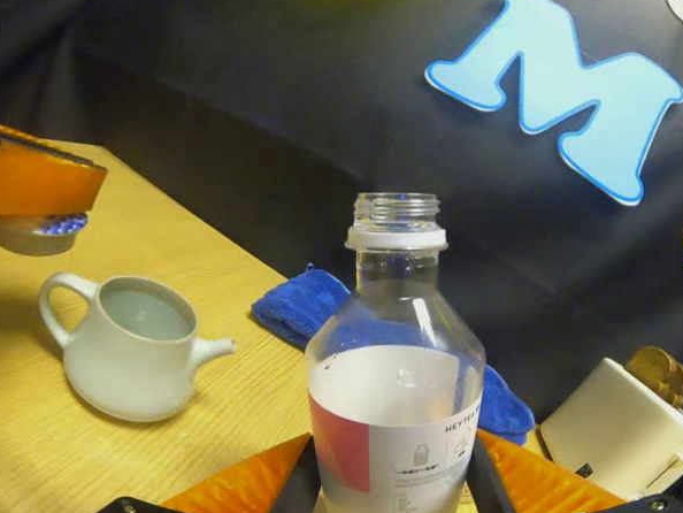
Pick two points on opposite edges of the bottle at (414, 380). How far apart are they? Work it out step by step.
True span ≈ 5.0 cm
Opposite edges: (308, 389), (483, 375)
Span in pixels = sqrt((483 - 308)^2 + (389 - 375)^2) = 176 px
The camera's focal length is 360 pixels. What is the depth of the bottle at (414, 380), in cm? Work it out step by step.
Distance = focal length * true span / span in pixels = 360 * 5.0 / 176 = 10.2 cm
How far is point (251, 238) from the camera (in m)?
0.49
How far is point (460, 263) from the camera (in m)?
0.47
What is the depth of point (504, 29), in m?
0.39
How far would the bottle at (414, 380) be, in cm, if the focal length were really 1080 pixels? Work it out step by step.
Distance = focal length * true span / span in pixels = 1080 * 5.0 / 176 = 30.7 cm
